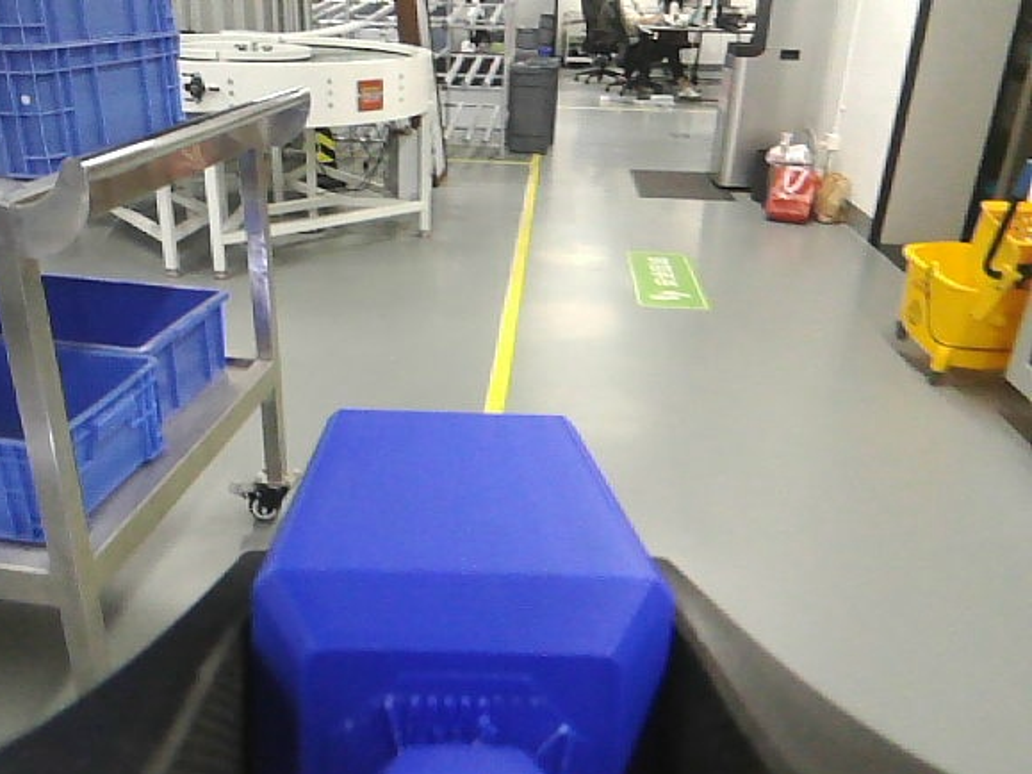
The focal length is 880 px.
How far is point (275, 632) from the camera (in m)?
0.091
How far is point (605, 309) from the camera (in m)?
3.289
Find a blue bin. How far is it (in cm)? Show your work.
Location: (464, 601)
Opposite edges: (253, 634), (669, 634)
Apparent span = 669 - 253 = 416 px
Actual span ≈ 4.4 cm
Distance = focal length × actual span / apparent span = 880 × 4.4 / 416 = 9.3 cm
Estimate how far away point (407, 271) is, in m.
3.599
